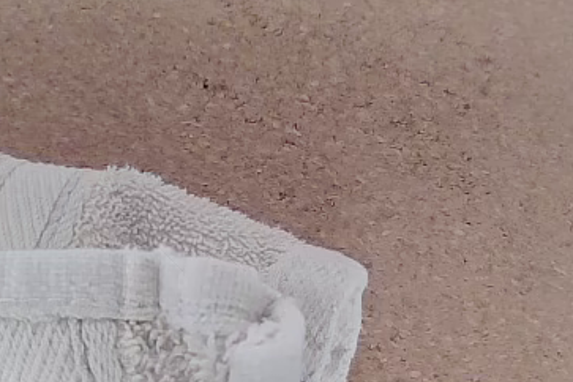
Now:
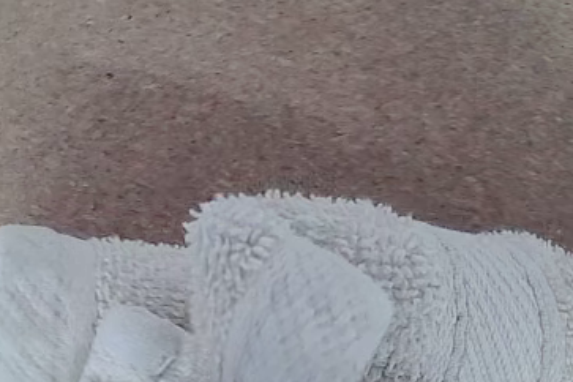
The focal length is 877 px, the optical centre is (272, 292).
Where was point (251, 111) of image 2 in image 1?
out of view
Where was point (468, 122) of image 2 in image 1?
out of view
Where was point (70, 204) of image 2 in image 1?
out of view
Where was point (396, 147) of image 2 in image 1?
out of view
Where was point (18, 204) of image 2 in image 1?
out of view
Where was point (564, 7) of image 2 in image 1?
out of view
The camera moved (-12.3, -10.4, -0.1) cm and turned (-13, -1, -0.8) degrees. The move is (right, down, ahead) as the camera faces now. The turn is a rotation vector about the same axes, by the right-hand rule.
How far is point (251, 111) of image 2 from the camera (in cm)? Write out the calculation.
In image 1: out of view, so can't triangulate
Depth ≈ 19.0 cm
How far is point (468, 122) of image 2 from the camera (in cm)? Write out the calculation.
In image 1: out of view, so can't triangulate
Depth ≈ 19.4 cm
